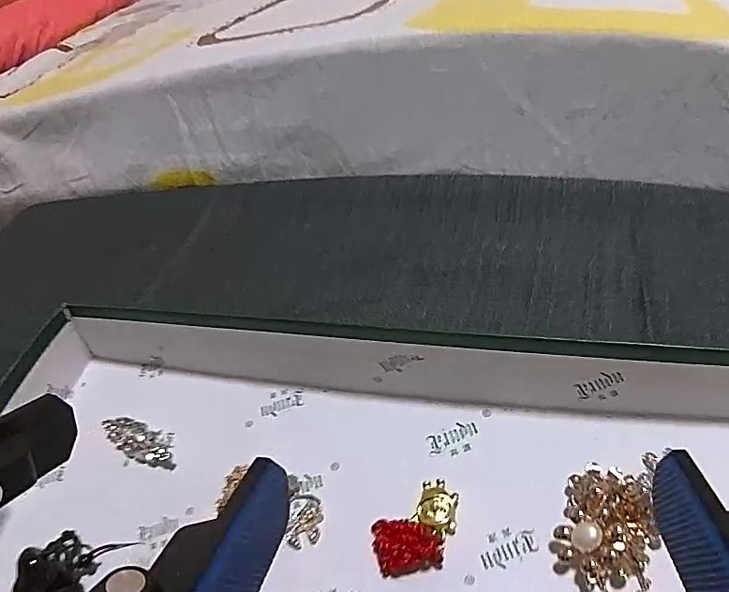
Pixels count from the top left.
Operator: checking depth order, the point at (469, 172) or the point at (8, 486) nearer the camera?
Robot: the point at (8, 486)
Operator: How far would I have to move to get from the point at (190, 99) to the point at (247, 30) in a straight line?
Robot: 139 mm
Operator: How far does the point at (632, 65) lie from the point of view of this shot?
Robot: 317 mm
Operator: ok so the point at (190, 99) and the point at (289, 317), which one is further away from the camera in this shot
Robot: the point at (190, 99)
